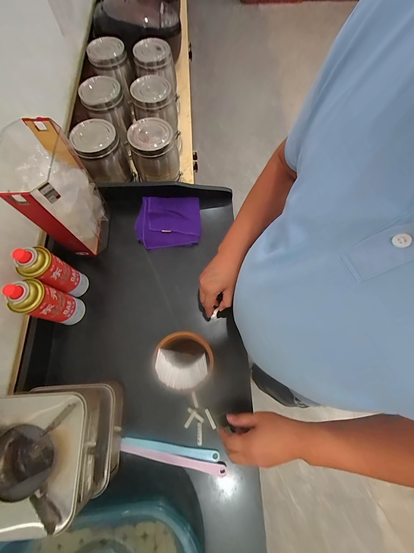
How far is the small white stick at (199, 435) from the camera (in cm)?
47.6
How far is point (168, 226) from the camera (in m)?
0.62
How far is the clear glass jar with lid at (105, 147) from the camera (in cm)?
69.9
